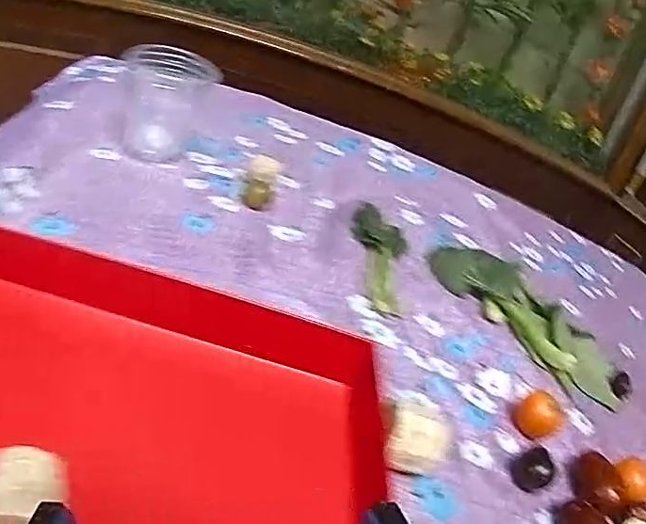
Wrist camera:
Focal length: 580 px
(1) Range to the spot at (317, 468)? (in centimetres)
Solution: 26.2cm
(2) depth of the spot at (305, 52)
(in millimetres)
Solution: 1275mm
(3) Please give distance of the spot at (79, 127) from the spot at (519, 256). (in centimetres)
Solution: 46.8cm
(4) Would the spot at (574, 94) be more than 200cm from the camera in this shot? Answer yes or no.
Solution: No
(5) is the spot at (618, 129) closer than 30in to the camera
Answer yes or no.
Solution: No
